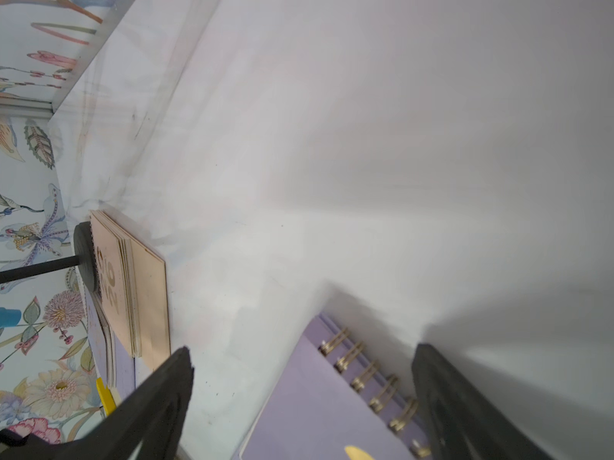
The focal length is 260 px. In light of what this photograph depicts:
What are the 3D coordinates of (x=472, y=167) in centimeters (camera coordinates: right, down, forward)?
(4.9, -1.8, 7.8)

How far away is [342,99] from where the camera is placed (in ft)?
0.324

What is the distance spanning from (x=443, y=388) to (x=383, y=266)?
0.040m

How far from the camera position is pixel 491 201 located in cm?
7.7

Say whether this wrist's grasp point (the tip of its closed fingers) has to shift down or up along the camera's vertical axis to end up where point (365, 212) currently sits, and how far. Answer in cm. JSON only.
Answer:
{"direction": "up", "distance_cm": 5.4}

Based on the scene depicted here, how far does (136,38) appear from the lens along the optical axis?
0.203 meters

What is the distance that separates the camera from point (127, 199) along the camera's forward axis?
27.7 cm

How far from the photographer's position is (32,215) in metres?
0.572

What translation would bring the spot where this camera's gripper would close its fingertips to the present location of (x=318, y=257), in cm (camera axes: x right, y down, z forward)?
(0.7, -3.5, 2.4)

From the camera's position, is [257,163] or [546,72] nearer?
[546,72]

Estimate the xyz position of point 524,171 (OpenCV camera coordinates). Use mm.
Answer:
(59, -15, 71)

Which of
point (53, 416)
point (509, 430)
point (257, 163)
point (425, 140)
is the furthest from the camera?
point (53, 416)

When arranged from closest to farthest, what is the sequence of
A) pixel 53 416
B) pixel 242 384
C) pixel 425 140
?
pixel 425 140
pixel 242 384
pixel 53 416

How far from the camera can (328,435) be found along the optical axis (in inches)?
4.53

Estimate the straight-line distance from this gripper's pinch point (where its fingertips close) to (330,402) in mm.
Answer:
29

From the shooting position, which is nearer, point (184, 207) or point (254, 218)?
point (254, 218)

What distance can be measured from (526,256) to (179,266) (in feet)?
0.746

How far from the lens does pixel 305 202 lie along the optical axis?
0.120m

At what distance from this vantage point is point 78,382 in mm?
676

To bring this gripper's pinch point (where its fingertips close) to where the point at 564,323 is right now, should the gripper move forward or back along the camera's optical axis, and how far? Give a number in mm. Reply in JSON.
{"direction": "back", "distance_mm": 25}

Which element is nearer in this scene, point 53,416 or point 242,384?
point 242,384

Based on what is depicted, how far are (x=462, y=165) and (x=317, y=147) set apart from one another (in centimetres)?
5.5

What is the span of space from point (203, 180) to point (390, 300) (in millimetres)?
137

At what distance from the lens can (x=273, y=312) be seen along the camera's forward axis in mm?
150

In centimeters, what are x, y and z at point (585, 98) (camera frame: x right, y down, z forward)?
(6.6, -2.9, 6.1)

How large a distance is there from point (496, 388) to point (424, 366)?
0.069 ft

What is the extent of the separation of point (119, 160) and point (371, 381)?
31.5 centimetres
